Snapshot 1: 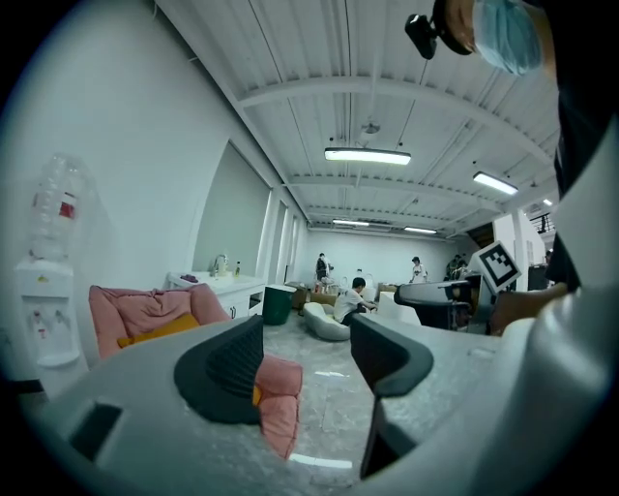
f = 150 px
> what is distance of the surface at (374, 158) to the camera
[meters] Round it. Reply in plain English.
That's 1.7 m.
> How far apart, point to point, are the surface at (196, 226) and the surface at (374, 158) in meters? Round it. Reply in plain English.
Approximately 2.3 m.
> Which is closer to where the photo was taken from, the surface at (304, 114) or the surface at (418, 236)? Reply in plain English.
I'd say the surface at (304, 114).
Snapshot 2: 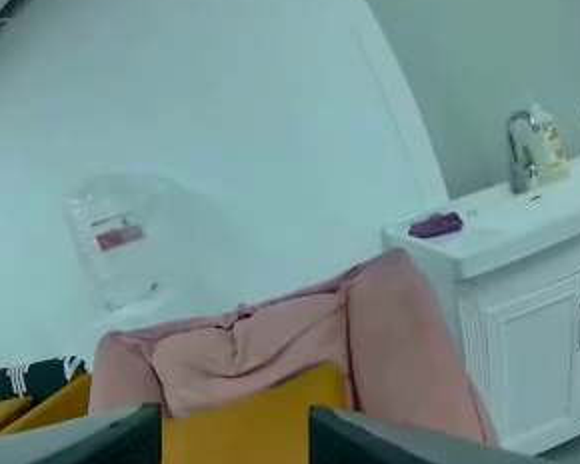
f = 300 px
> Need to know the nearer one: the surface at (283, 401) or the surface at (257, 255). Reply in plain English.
Closer: the surface at (283, 401)
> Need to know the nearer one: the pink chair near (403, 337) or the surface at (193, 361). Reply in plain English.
The pink chair near (403, 337) is nearer the lens.
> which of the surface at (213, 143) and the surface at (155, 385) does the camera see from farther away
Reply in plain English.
Looks like the surface at (213, 143).
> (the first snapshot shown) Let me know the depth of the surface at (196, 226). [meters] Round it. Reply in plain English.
About 1.2 m from the camera.
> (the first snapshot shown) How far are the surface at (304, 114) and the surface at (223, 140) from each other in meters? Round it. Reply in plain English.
Around 1.1 m, point to point.
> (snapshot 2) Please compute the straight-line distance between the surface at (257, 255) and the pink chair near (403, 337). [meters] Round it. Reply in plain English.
About 0.8 m, straight-line.
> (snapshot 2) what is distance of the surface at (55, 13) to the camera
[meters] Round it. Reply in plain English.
The surface at (55, 13) sits about 1.1 m away.
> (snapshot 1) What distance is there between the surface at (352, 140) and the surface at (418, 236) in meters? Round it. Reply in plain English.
Straight line: 4.2 m.
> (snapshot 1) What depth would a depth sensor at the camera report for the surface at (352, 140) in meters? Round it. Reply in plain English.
1.9 m from the camera.
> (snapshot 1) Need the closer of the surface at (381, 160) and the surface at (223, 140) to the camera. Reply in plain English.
The surface at (223, 140) is the nearer one.
